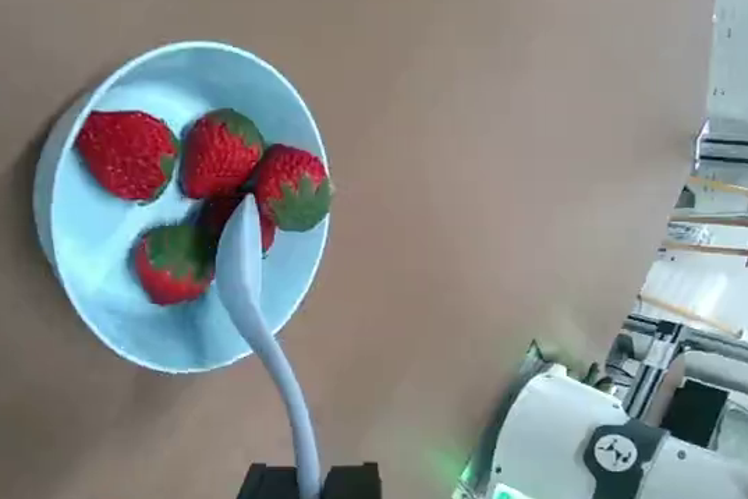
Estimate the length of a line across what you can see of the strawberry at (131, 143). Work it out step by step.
Actual span ≈ 3.0 cm
Edges: (108, 190), (146, 114)
Span in pixels = √((146 - 108)² + (190 - 114)²) = 85 px
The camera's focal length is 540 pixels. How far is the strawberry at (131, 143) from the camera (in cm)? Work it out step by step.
Distance from the camera = focal length × actual span / span in pixels = 540 × 3.0 / 85 = 19.1 cm
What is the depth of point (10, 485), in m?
0.219
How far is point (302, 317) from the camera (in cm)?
31.8
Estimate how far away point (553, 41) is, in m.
0.445
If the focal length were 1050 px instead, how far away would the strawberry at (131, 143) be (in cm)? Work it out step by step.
Distance from the camera = focal length × actual span / span in pixels = 1050 × 3.0 / 85 = 37.1 cm
